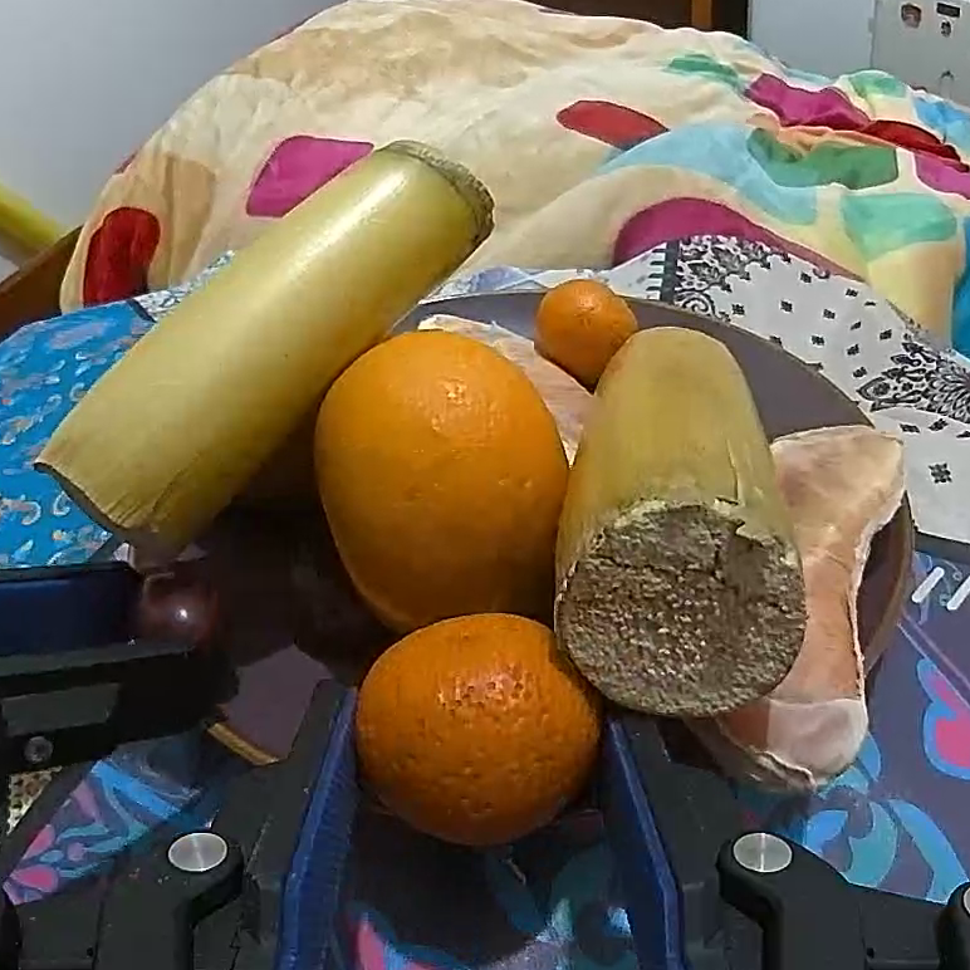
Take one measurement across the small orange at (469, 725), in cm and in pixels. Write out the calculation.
Actual span ≈ 3.5 cm
Edges: (405, 637), (543, 826)
Span in pixels = √((543 - 405)² + (826 - 637)²) = 234 px
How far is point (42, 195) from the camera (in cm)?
119.6
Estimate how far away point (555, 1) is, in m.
2.163
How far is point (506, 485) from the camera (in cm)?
13.4
